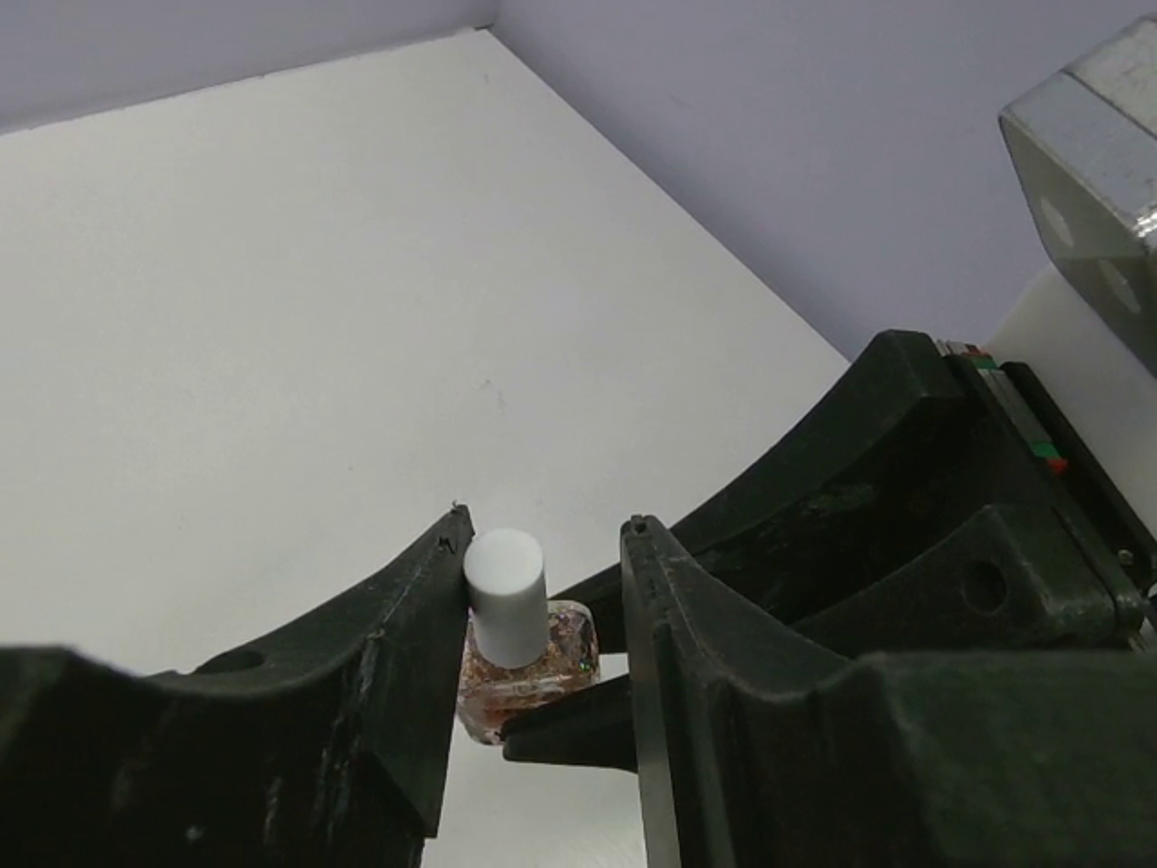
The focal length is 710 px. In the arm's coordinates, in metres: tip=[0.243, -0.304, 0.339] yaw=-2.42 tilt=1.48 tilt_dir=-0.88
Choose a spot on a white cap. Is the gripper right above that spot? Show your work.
White cap: at (503, 559)
Spot straight below the gripper: (378, 779)
Error right in the image ≈ -0.011 m (measured parallel to the ground, though from here the point appears right of the landing spot)
Error up in the image ≈ -0.011 m (measured parallel to the ground, though from here the point appears above the landing spot)
Image right, in the arm's axes = (cos(yaw), sin(yaw)) = (cos(-2.42), sin(-2.42)) = (-0.751, -0.661)
Image up, in the arm's axes = (-sin(yaw), cos(yaw)) = (0.661, -0.751)
Move = error right × image right + error up × image up = -0.011 × (-0.751, -0.661) + (-0.011) × (0.661, -0.751) = (0.001, 0.016) m
New position = tip + move = (0.243, -0.304) + (0.001, 0.016) = (0.244, -0.288) m
Length of the move = √(0.001² + 0.016²) = 0.016 m
Lined up (within 0.02 m)? 0.016 < 0.02, so yes
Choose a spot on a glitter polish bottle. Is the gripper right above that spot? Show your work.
Glitter polish bottle: at (532, 646)
Spot straight below the gripper: (378, 779)
Error right in the image ≈ 0.001 m
Error up in the image ≈ -0.021 m (measured parallel to the ground, though from here the point appears above the landing spot)
Image right, in the arm's axes = (cos(yaw), sin(yaw)) = (cos(-2.42), sin(-2.42)) = (-0.751, -0.661)
Image up, in the arm's axes = (-sin(yaw), cos(yaw)) = (0.661, -0.751)
Move = error right × image right + error up × image up = 0.001 × (-0.751, -0.661) + (-0.021) × (0.661, -0.751) = (-0.015, 0.015) m
New position = tip + move = (0.243, -0.304) + (-0.015, 0.015) = (0.228, -0.289) m
Length of the move = √((-0.015)² + 0.015²) = 0.021 m
Lined up (within 0.02 m)? 0.021 ≥ 0.02, so no
